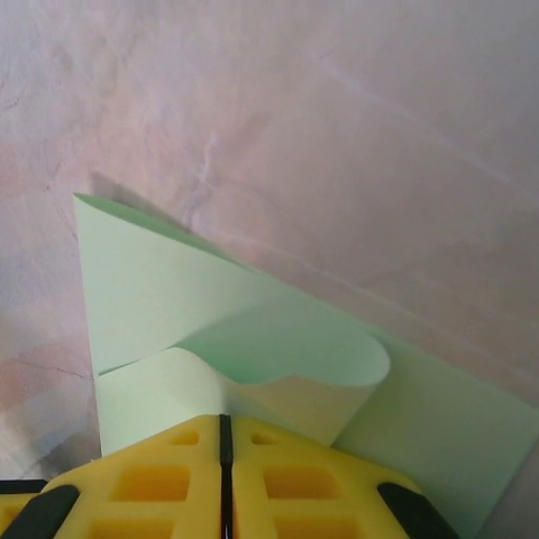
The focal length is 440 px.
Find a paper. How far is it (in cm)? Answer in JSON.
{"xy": [166, 294], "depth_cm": 9.2}
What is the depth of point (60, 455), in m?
0.19
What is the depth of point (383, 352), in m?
0.06
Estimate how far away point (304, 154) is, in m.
0.06
